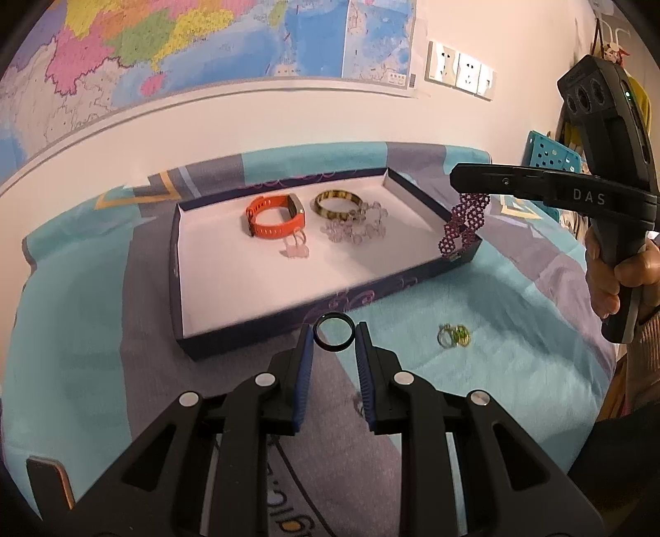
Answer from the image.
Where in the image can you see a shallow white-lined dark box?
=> (231, 326)
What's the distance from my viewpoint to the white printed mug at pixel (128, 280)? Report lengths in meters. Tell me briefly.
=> No white printed mug in view, so I can't say.
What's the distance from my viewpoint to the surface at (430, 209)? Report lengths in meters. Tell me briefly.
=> That's 0.30 m.
